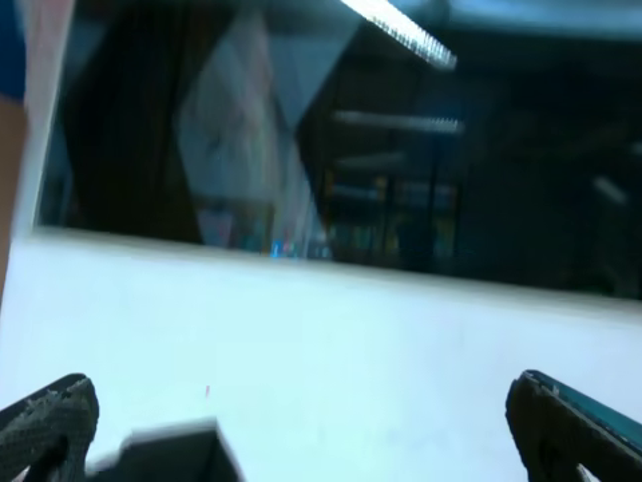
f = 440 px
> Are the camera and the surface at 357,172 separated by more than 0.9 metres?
No.
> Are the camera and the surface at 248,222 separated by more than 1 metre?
No.
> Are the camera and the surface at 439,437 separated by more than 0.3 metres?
Yes.
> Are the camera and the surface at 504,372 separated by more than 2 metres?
No.
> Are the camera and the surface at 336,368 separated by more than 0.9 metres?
No.
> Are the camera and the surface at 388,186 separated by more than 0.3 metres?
Yes.
